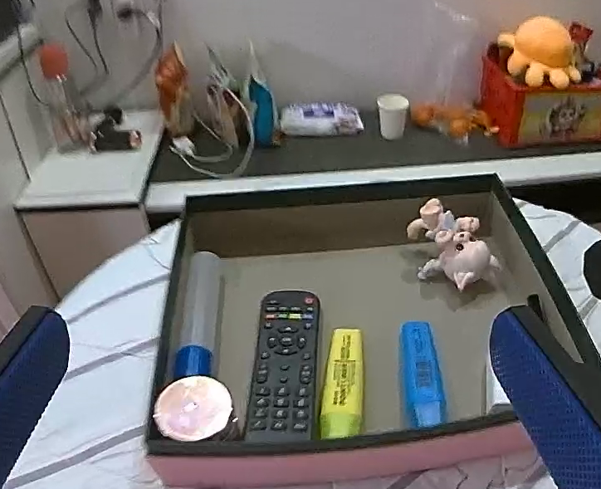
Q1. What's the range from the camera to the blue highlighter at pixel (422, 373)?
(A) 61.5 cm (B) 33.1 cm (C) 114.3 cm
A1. B

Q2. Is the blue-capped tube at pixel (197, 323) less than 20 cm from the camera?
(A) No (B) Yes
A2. A

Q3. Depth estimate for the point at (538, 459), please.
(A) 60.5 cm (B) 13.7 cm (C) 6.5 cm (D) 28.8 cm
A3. D

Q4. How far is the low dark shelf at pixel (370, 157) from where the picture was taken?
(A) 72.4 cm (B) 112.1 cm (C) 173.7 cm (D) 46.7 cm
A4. B

